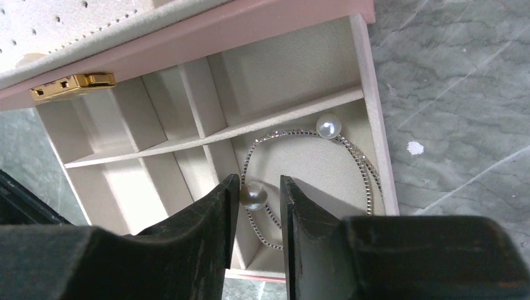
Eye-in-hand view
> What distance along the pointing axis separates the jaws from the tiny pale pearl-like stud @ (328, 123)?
10mm
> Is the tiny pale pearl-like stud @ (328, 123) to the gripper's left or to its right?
right
